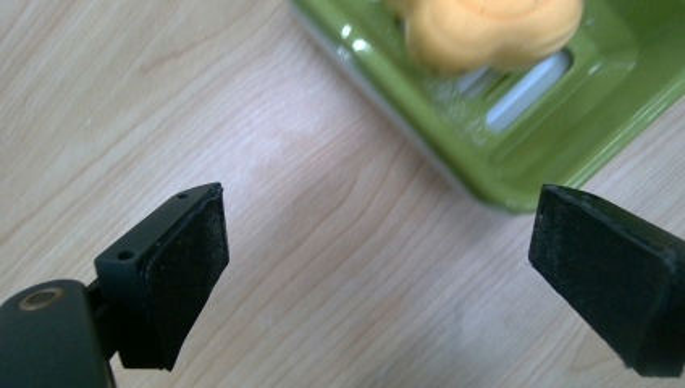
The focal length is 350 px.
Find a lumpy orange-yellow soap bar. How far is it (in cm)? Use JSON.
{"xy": [467, 34], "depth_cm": 10.2}
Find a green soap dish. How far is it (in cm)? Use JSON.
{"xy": [621, 84], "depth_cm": 12.2}
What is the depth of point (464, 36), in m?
0.102
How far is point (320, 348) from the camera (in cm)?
15.8
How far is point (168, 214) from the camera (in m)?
0.077
